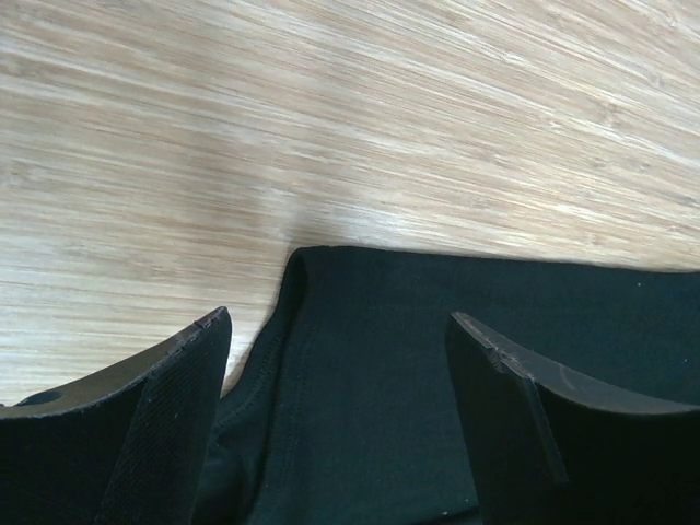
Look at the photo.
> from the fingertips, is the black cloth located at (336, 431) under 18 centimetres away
yes
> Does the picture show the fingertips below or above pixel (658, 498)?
above
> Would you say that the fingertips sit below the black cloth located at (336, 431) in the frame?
no
